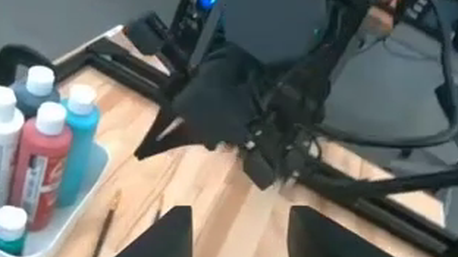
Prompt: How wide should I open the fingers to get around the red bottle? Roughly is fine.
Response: 5 centimeters

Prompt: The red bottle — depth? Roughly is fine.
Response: 48 centimeters

